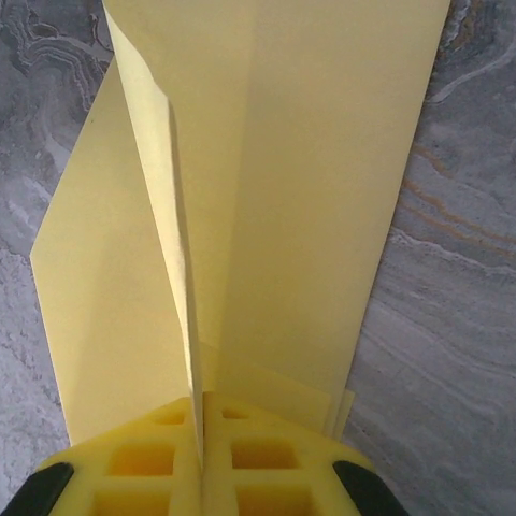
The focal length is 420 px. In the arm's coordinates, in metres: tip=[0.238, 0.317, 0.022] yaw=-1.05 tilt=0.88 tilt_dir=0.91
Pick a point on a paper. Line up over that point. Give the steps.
Paper: pixel (304, 194)
Going straight down, the gripper lands at: (212, 417)
Gap right in the image: about 0.028 m
Gap up in the image: about 0.049 m
Image right, in the arm's axes = (cos(yaw), sin(yaw)) = (cos(-1.05), sin(-1.05)) = (0.498, -0.867)
Image up, in the arm's axes = (-sin(yaw), cos(yaw)) = (0.867, 0.498)
Move = gap right * image right + gap up * image up = 0.028 * (0.498, -0.867) + 0.049 * (0.867, 0.498) = (0.056, 0.000) m
Goal = tip + move = (0.238, 0.317) + (0.056, 0.000) = (0.294, 0.317) m
Length of the move = sqrt(0.056^2 + 0.000^2) = 0.056 m
Lined up before the move (within 0.02 m)? 0.056 >= 0.02, so no
